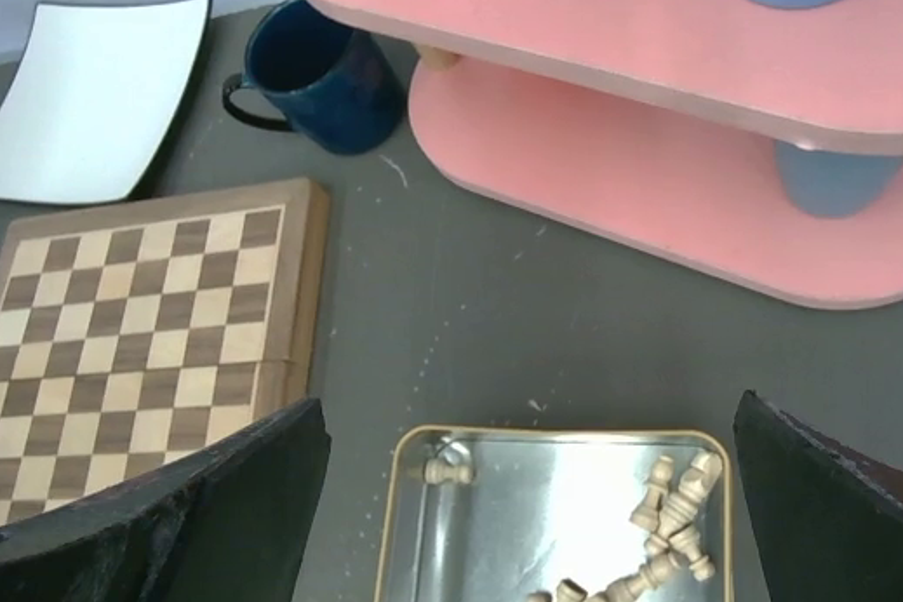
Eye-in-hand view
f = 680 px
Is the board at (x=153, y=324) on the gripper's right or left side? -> Left.
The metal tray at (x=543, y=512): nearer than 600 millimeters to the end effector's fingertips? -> Yes.
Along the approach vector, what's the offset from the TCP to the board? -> Approx. 233 millimeters.
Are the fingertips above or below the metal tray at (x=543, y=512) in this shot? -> Above.
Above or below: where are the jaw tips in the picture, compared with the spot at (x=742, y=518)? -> Above.
